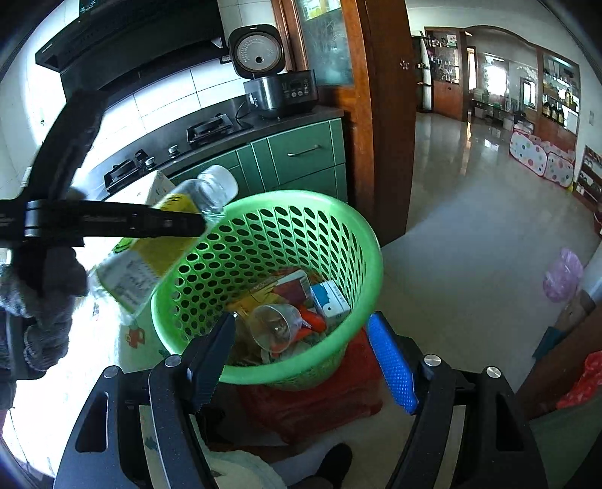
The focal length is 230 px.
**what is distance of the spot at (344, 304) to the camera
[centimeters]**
About 34.6 cm

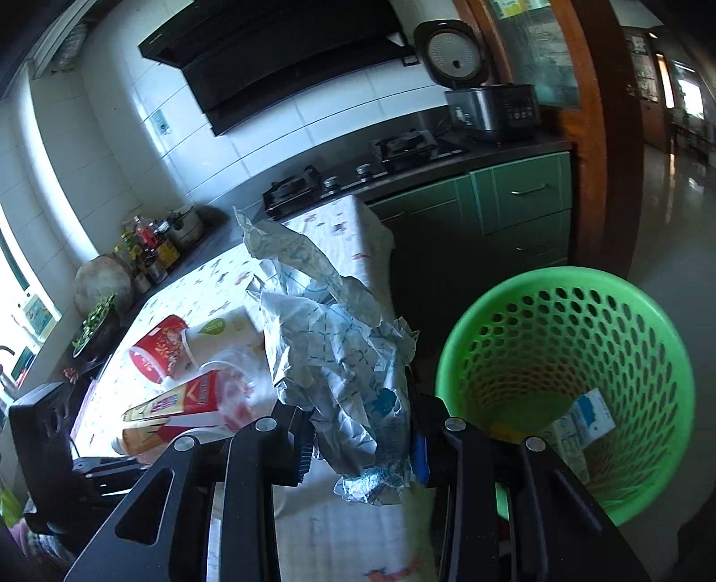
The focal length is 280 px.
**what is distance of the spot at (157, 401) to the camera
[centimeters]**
About 20.1 cm

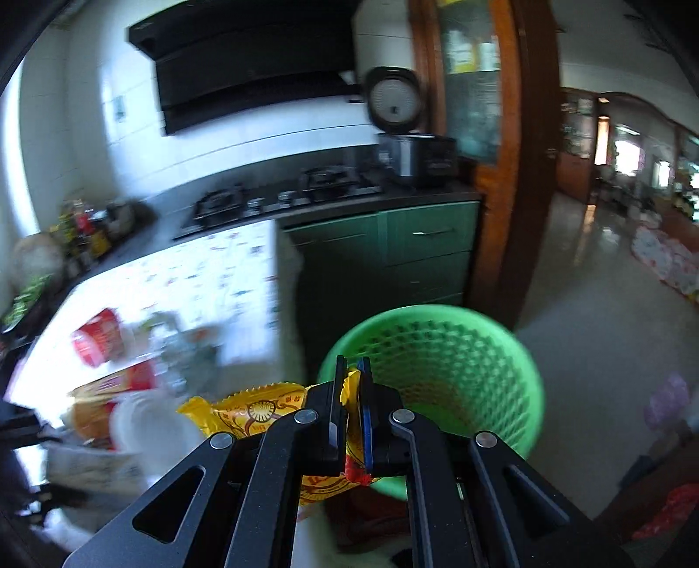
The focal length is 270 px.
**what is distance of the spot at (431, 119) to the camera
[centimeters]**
About 103.7 cm

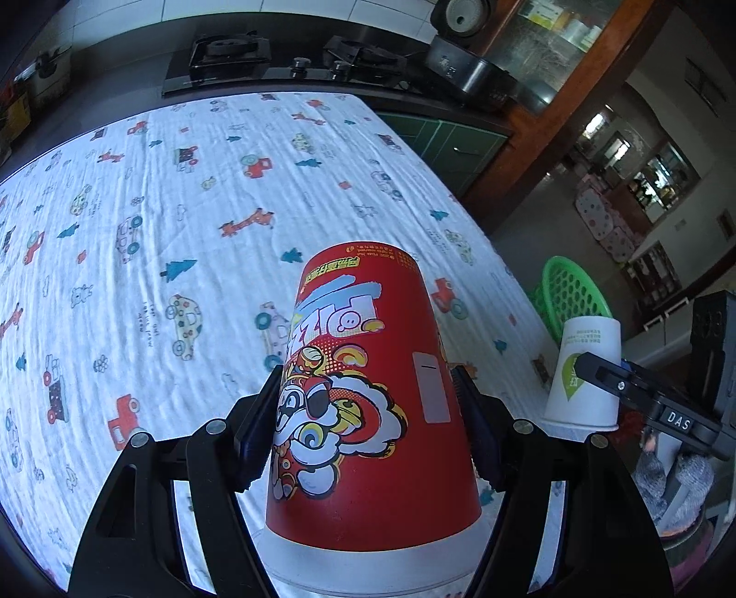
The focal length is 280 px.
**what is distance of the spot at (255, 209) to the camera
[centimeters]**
About 24.0 cm

